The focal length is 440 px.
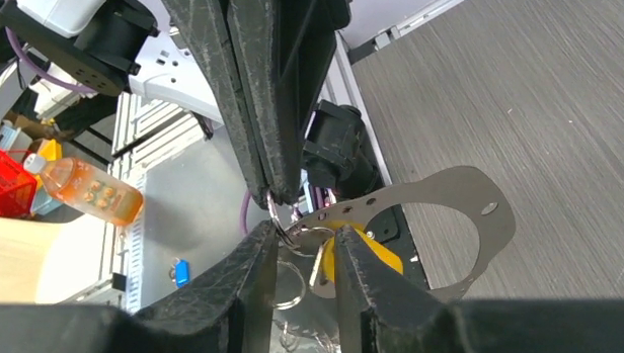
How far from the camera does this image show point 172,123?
914mm

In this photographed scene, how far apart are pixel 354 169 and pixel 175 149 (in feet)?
1.541

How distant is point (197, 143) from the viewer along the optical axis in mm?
837

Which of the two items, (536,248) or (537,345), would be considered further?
(536,248)

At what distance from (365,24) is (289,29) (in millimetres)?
653

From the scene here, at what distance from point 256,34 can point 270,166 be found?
1.56 inches

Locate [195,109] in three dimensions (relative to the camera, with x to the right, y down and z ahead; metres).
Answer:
(-0.130, -0.074, 0.487)

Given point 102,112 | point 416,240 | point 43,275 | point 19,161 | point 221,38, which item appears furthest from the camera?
point 19,161

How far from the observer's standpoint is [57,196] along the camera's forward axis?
2.386ft

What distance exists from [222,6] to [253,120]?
3.5cm

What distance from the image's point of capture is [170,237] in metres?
0.755

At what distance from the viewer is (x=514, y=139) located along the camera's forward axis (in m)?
0.518

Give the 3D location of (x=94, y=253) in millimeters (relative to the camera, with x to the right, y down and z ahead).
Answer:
(-427, 151, 854)

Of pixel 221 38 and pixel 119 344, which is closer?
pixel 119 344

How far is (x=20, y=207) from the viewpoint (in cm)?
262.6

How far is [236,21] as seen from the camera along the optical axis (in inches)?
5.10

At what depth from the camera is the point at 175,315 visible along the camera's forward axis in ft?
0.238

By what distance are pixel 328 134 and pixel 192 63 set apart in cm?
16.2

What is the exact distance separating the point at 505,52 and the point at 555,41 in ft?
0.191

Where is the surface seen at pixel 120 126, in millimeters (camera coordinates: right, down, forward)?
(-453, -117, 1032)

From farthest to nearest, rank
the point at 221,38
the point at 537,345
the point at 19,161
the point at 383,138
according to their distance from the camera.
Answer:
the point at 19,161 > the point at 383,138 > the point at 221,38 > the point at 537,345

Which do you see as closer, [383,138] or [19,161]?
[383,138]

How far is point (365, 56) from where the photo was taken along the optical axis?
0.738 metres
